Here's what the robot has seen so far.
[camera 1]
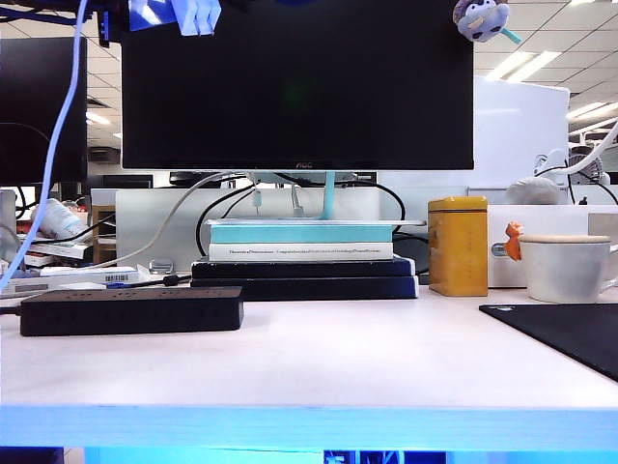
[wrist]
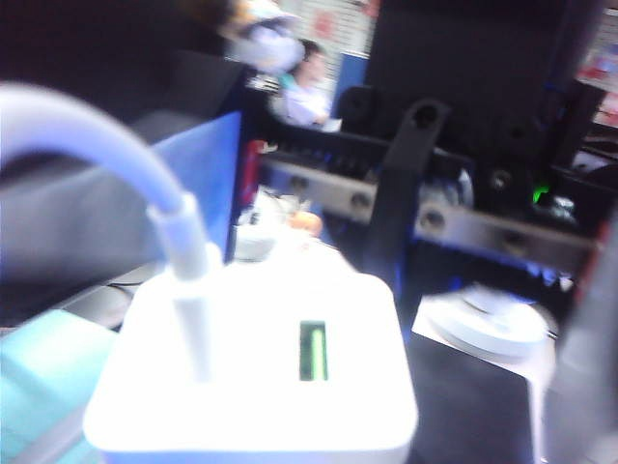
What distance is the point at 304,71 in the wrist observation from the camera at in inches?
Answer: 119.5
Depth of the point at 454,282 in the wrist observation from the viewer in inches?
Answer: 4.8
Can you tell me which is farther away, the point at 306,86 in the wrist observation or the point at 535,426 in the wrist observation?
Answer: point at 306,86 in the wrist observation
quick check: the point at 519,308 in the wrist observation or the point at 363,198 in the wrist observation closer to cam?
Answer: point at 363,198 in the wrist observation
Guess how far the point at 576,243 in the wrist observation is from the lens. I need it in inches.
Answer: 3.9
